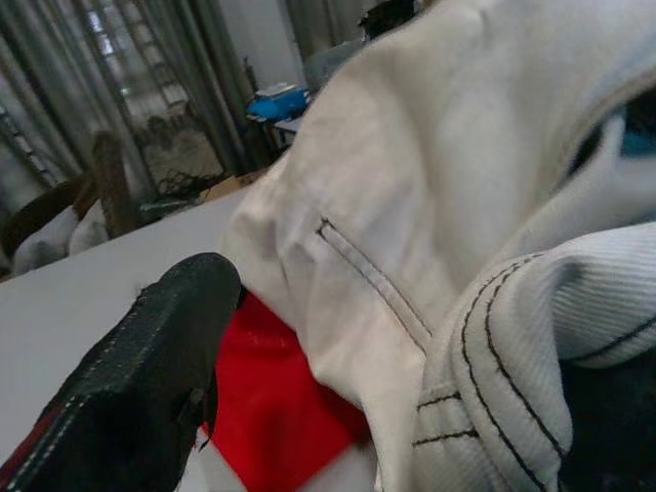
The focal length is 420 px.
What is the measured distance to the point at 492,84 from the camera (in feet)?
0.44

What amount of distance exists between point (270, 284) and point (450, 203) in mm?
105

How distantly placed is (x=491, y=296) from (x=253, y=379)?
0.691 ft

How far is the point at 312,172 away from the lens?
0.20 metres

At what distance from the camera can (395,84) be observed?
0.18 meters

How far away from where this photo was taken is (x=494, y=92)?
13.3 centimetres

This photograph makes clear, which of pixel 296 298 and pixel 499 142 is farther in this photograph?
pixel 296 298

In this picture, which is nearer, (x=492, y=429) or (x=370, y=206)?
(x=492, y=429)

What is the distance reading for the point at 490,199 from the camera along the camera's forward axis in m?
0.12

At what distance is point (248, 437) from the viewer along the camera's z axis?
21.7 centimetres

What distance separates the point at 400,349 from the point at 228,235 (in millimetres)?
153

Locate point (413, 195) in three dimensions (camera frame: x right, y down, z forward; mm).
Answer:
(31, -19, 154)

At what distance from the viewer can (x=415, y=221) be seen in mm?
150

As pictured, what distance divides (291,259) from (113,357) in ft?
0.41

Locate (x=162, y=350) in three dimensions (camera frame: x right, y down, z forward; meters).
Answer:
(-0.026, 0.016, 0.063)

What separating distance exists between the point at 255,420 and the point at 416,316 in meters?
0.13

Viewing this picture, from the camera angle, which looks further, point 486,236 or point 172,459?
point 486,236

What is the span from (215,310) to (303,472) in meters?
0.15

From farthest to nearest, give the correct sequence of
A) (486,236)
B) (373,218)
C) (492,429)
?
(373,218), (486,236), (492,429)

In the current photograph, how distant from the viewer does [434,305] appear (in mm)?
134

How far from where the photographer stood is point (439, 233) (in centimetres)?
13.8

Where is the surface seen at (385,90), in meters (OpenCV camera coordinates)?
(0.025, -0.070, 0.185)

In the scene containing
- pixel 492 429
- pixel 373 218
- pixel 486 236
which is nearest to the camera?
pixel 492 429
